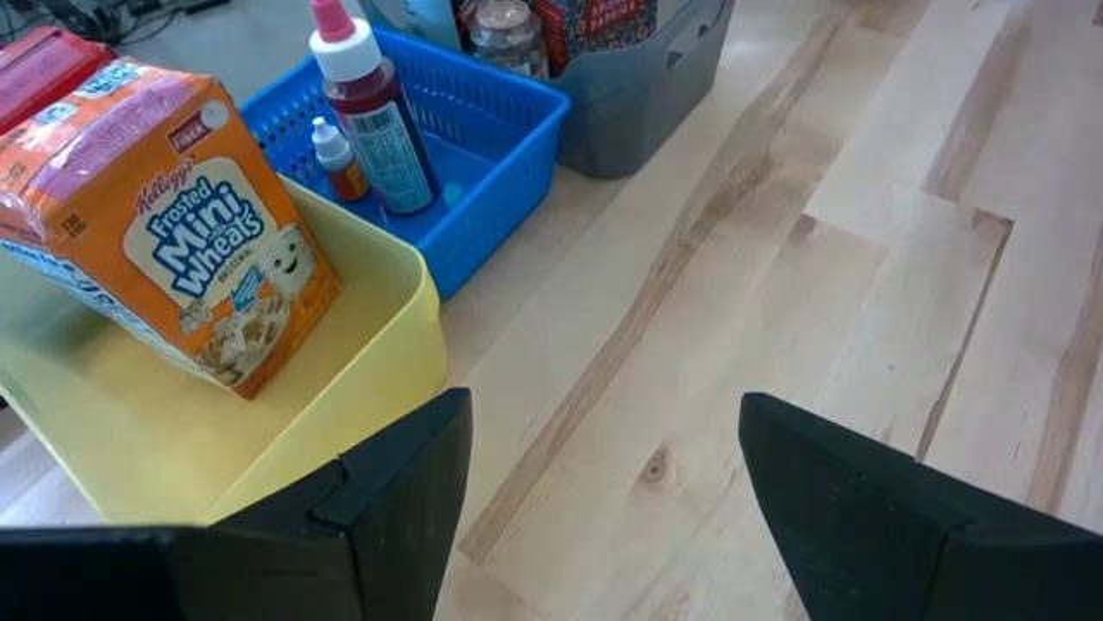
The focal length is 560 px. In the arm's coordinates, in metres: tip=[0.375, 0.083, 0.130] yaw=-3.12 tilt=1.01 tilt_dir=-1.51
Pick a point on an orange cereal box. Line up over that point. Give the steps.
Orange cereal box: pixel (150, 216)
Spot straight below the gripper: (602, 567)
Gap right in the image ≈ -0.146 m
Gap up in the image ≈ 0.085 m
Image right, in the arm's axes = (cos(yaw), sin(yaw)) = (cos(-3.12), sin(-3.12)) = (-1.000, -0.022)
Image up, in the arm's axes = (-sin(yaw), cos(yaw)) = (0.022, -1.000)
Move = gap right × image right + gap up × image up = -0.146 × (-1.000, -0.022) + 0.085 × (0.022, -1.000) = (0.148, -0.082) m
Goal = tip + move = (0.375, 0.083) + (0.148, -0.082) = (0.523, 0.001) m
Distance to move = √(0.148² + (-0.082)²) = 0.169 m
Lined up before the move (within 0.02 m)? 0.169 ≥ 0.02, so no
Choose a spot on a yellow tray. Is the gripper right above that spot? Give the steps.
Yellow tray: pixel (174, 451)
Spot straight below the gripper: (602, 567)
Gap right in the image ≈ -0.187 m
Gap up in the image ≈ 0.050 m
Image right, in the arm's axes = (cos(yaw), sin(yaw)) = (cos(-3.12), sin(-3.12)) = (-1.000, -0.022)
Image up, in the arm's axes = (-sin(yaw), cos(yaw)) = (0.022, -1.000)
Move = gap right × image right + gap up × image up = -0.187 × (-1.000, -0.022) + 0.050 × (0.022, -1.000) = (0.188, -0.046) m
Goal = tip + move = (0.375, 0.083) + (0.188, -0.046) = (0.563, 0.037) m
Distance to move = √(0.188² + (-0.046)²) = 0.194 m
Lined up (within 0.02 m)? 0.194 ≥ 0.02, so no
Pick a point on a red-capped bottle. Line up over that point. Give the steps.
Red-capped bottle: pixel (362, 88)
Spot straight below the gripper: (602, 567)
Gap right in the image ≈ -0.098 m
Gap up in the image ≈ 0.177 m
Image right, in the arm's axes = (cos(yaw), sin(yaw)) = (cos(-3.12), sin(-3.12)) = (-1.000, -0.022)
Image up, in the arm's axes = (-sin(yaw), cos(yaw)) = (0.022, -1.000)
Move = gap right × image right + gap up × image up = -0.098 × (-1.000, -0.022) + 0.177 × (0.022, -1.000) = (0.102, -0.175) m
Goal = tip + move = (0.375, 0.083) + (0.102, -0.175) = (0.477, -0.092) m
Distance to move = √(0.102² + (-0.175)²) = 0.203 m
Lined up before the move (within 0.02 m)? 0.203 ≥ 0.02, so no
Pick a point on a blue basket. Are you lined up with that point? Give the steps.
Blue basket: pixel (488, 112)
Spot straight below the gripper: (602, 567)
Gap right in the image ≈ -0.051 m
Gap up in the image ≈ 0.214 m
Image right, in the arm's axes = (cos(yaw), sin(yaw)) = (cos(-3.12), sin(-3.12)) = (-1.000, -0.022)
Image up, in the arm's axes = (-sin(yaw), cos(yaw)) = (0.022, -1.000)
Move = gap right × image right + gap up × image up = -0.051 × (-1.000, -0.022) + 0.214 × (0.022, -1.000) = (0.056, -0.213) m
Goal = tip + move = (0.375, 0.083) + (0.056, -0.213) = (0.431, -0.130) m
Distance to move = √(0.056² + (-0.213)²) = 0.220 m
Lined up (within 0.02 m)? 0.220 ≥ 0.02, so no
